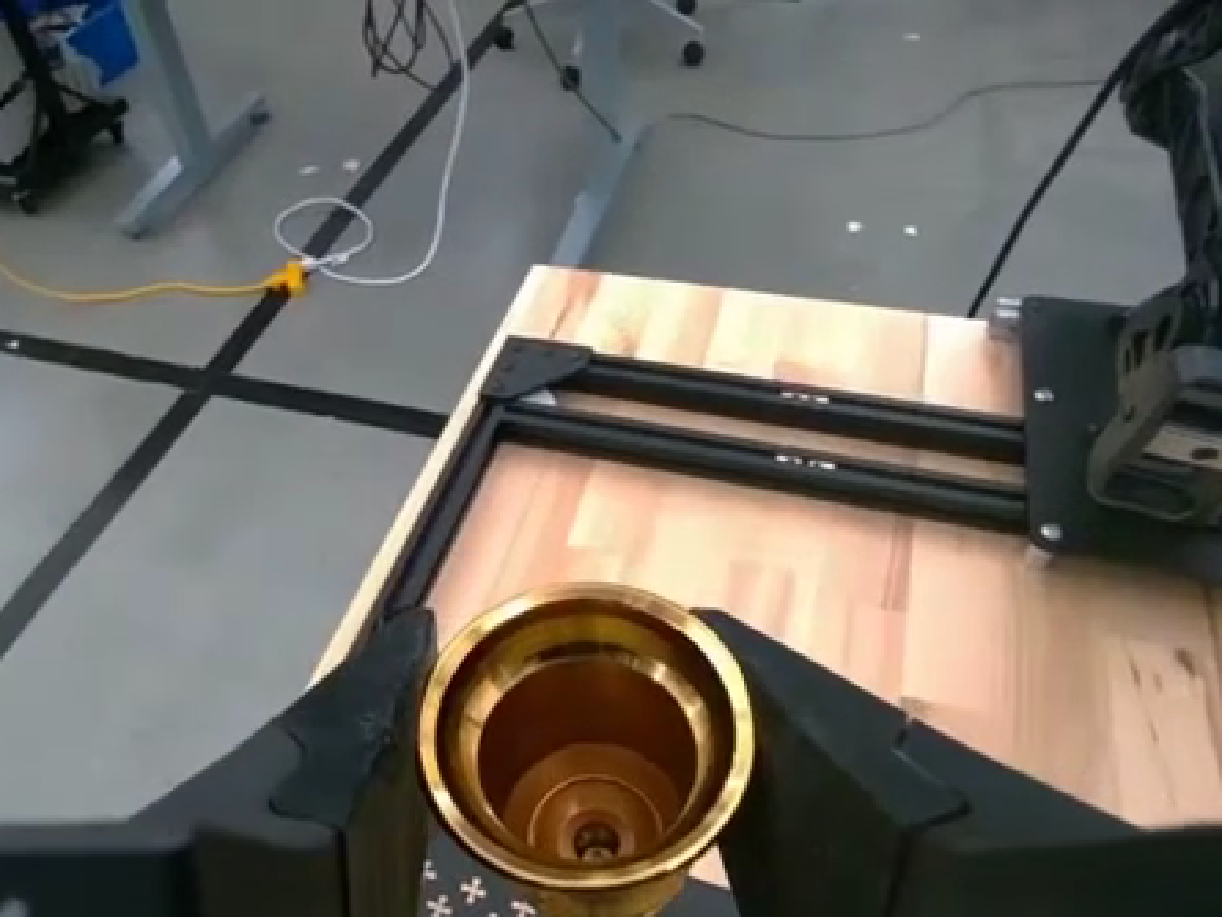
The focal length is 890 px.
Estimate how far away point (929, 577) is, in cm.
47.4
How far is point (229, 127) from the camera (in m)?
2.665
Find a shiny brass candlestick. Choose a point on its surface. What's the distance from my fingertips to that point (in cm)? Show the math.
Where the fingertips would meet: at (570, 657), depth ~ 11.0 cm
Shiny brass candlestick: at (586, 731), depth ~ 9.6 cm
Forward = object depth - fingertip depth = 9.6 - 11.0 = -1.4 cm
Right of the fingertips ~ 0.0 cm
Down from the fingertips ~ 0.6 cm
Total distance = sqrt(forward**2 + right**2 + down**2) = sqrt((-1.4)**2 + 0.0**2 + 0.6**2) = 1.5 cm
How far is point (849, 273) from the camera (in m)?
2.029
